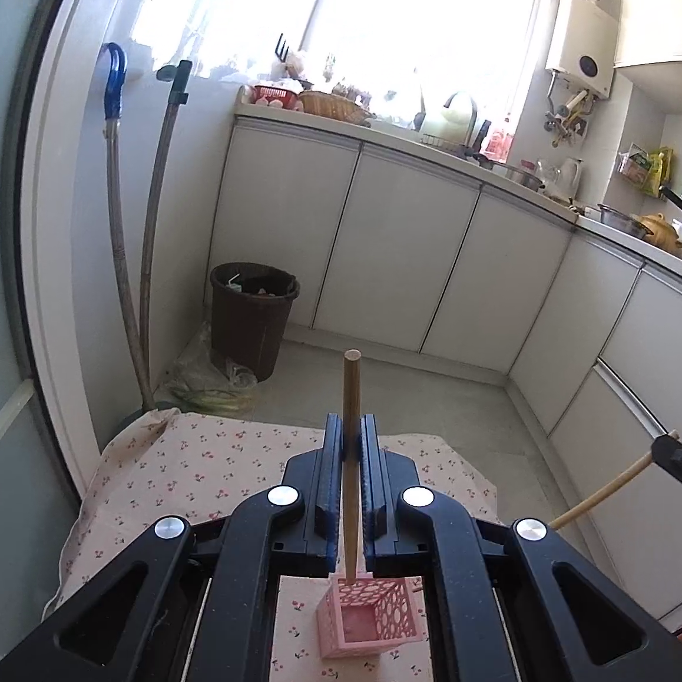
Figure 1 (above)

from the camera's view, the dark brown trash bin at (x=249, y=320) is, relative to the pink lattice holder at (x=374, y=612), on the left.
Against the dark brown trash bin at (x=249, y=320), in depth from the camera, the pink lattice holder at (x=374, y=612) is closer.
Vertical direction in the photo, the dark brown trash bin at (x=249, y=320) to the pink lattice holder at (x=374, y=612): down.
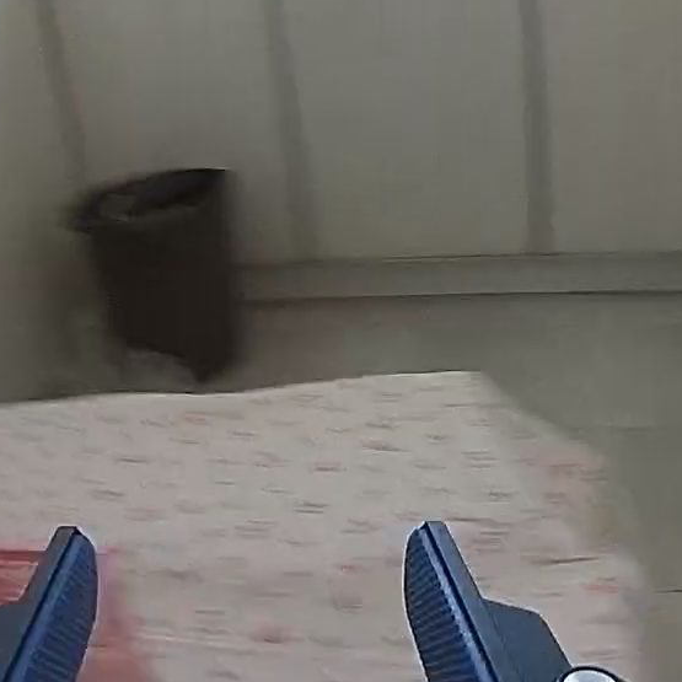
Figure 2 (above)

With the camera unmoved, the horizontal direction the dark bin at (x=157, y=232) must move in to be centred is right.
